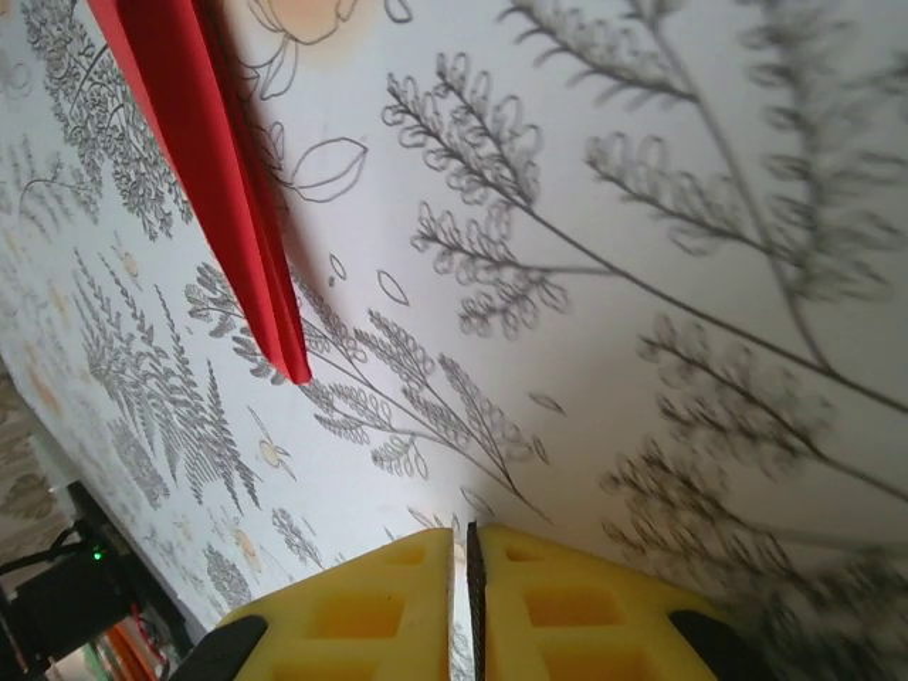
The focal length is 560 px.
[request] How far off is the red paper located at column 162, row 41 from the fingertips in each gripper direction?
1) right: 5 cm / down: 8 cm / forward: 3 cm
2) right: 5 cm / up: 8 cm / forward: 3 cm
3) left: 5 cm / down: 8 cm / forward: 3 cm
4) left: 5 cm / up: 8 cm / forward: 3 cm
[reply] 4) left: 5 cm / up: 8 cm / forward: 3 cm
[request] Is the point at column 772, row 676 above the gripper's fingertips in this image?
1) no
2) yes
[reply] 1) no
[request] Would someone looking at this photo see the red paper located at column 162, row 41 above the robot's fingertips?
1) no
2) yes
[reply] 2) yes
